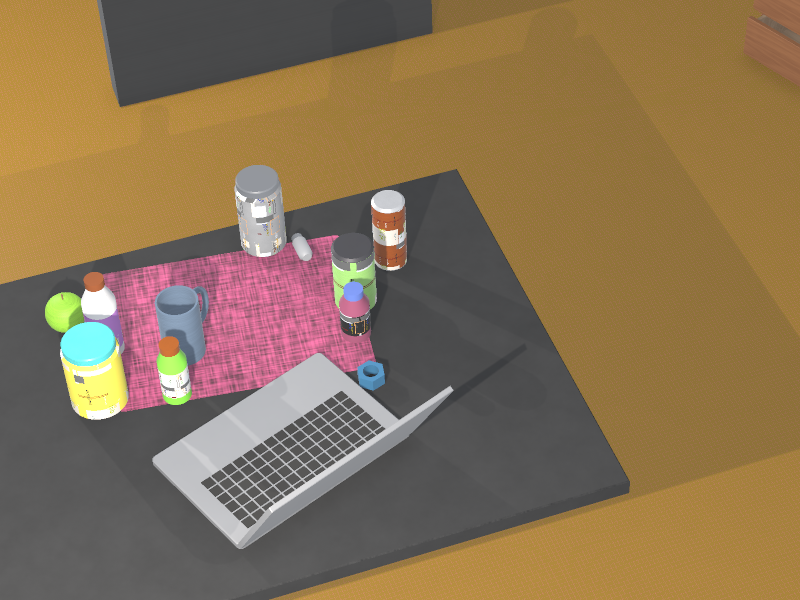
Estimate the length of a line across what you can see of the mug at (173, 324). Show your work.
Real size ≈ 6.7 cm
Opposite edges: (158, 324), (202, 326)
Size in pixels = √((202 - 158)² + (326 - 324)²) = 44 px
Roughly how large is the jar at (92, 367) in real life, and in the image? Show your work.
Real size ≈ 14.8 cm
Opposite edges: (84, 323), (103, 418)
Size in pixels = √((103 - 84)² + (418 - 323)²) = 97 px
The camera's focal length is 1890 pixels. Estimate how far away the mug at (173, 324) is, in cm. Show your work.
Distance from the camera = focal length · real size / size in pixels = 1890 · 6.7 / 44 = 287.8 cm
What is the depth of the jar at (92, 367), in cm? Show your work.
Distance from the camera = focal length · real size / size in pixels = 1890 · 14.8 / 97 = 288.4 cm
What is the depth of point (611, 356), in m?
3.776
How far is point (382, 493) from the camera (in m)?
2.717
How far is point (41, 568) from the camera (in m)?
2.642
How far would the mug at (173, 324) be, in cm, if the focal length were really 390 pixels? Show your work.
Distance from the camera = focal length · real size / size in pixels = 390 · 6.7 / 44 = 59.4 cm
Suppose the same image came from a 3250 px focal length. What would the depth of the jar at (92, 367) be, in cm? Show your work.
Distance from the camera = focal length · real size / size in pixels = 3250 · 14.8 / 97 = 495.9 cm
